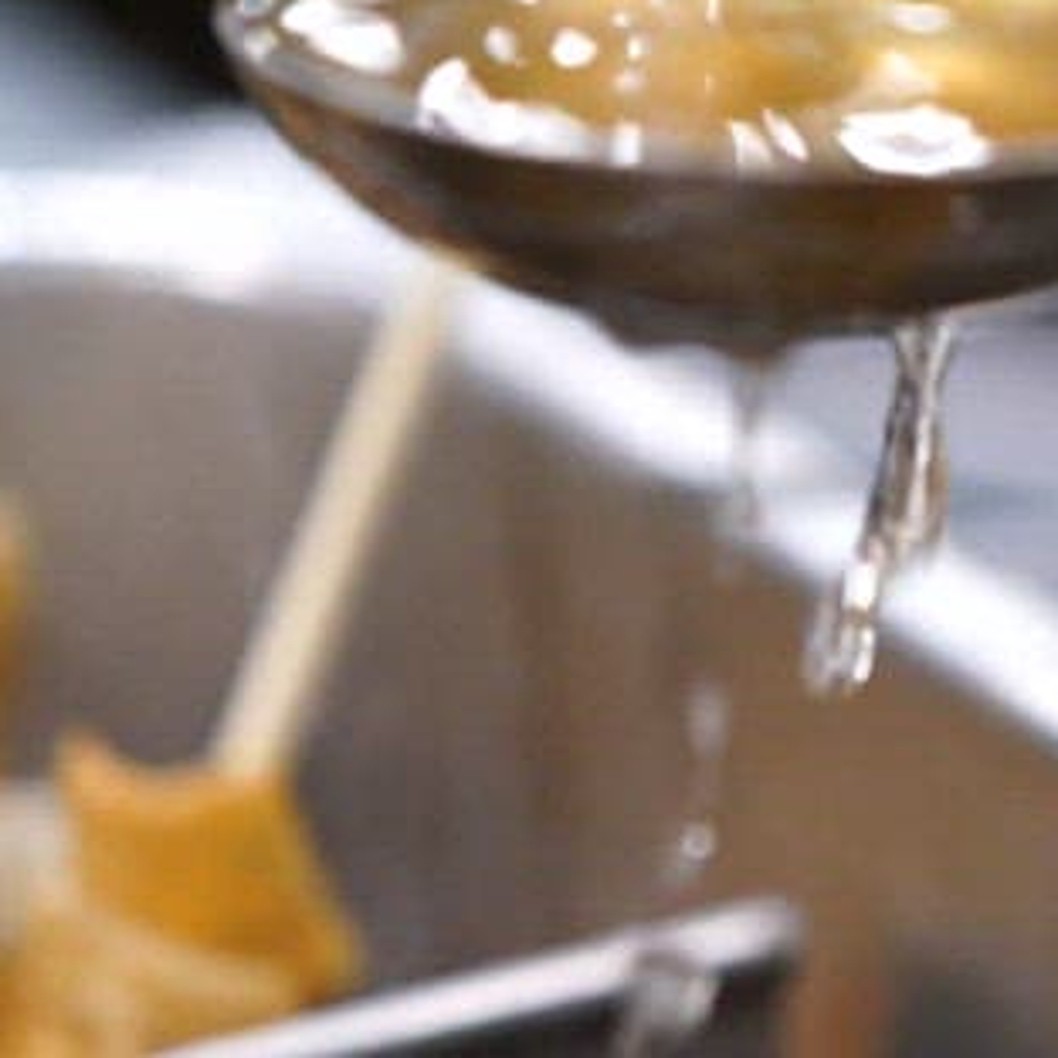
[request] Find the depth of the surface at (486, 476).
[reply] The surface at (486, 476) appears at a camera distance of 61 centimetres.
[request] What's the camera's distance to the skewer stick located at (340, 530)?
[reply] The skewer stick located at (340, 530) has a depth from the camera of 60 centimetres.
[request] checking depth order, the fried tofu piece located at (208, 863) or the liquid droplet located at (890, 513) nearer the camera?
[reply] Comparing how far the fried tofu piece located at (208, 863) and the liquid droplet located at (890, 513) are from the camera, the nearer is the liquid droplet.
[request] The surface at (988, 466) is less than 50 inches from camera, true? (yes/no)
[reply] yes
